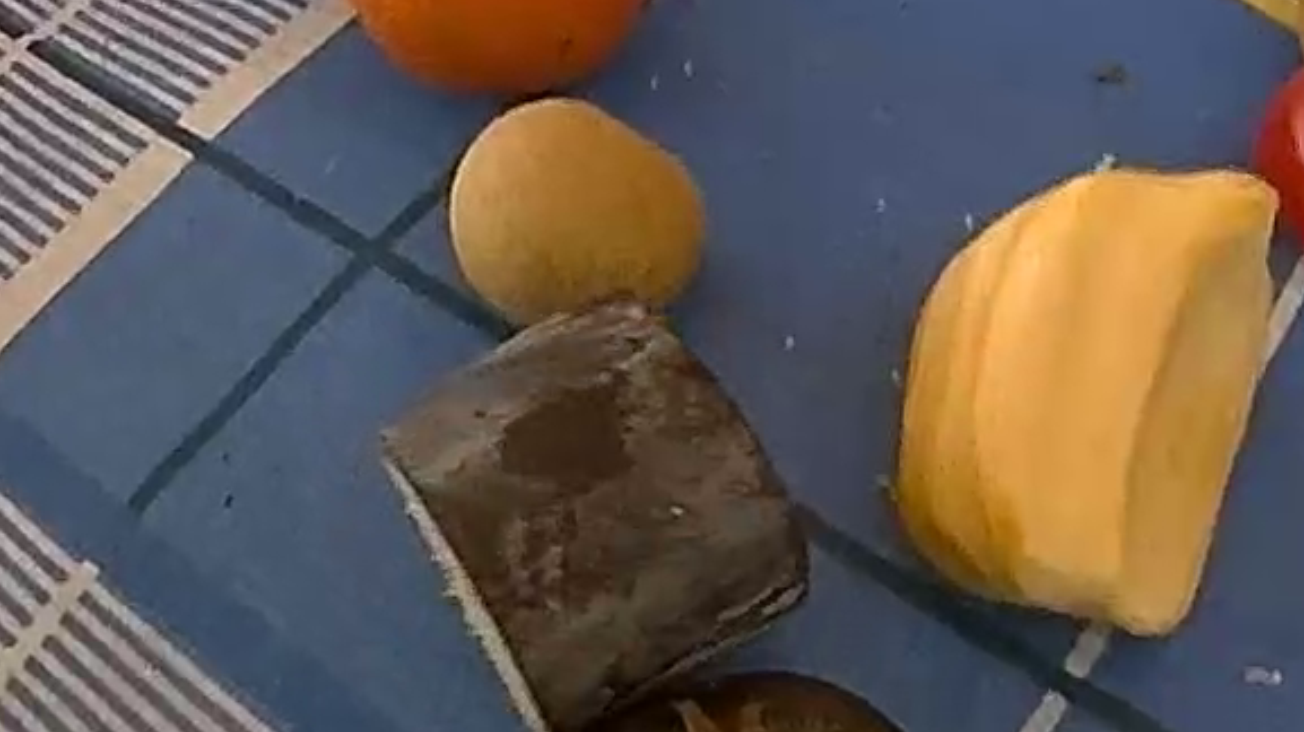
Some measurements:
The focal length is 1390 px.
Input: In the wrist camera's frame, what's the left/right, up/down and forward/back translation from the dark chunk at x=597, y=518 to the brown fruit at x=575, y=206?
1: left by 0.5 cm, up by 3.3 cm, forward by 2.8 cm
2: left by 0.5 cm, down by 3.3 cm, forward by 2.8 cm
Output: 1: left by 0.5 cm, up by 3.3 cm, forward by 2.8 cm
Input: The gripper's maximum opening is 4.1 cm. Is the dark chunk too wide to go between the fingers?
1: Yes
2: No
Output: 2: No
